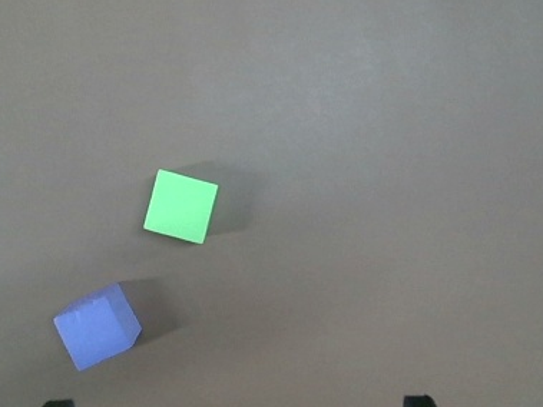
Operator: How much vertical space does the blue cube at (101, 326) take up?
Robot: 6 cm
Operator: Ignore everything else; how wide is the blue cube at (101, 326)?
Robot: 7 cm
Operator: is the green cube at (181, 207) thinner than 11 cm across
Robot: Yes
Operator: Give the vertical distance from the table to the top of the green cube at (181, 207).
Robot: 6 cm
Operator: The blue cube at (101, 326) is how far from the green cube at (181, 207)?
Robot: 14 cm
